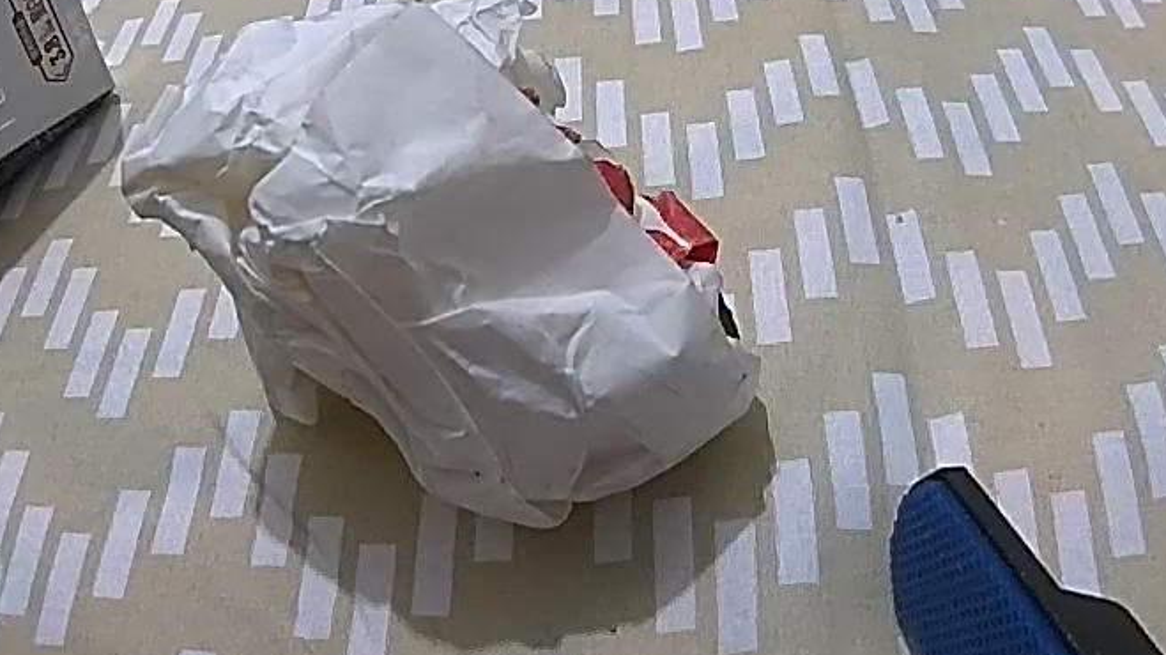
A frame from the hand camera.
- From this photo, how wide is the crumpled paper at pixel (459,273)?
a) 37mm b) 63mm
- b
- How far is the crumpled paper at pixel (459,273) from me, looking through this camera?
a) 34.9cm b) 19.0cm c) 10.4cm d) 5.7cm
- c
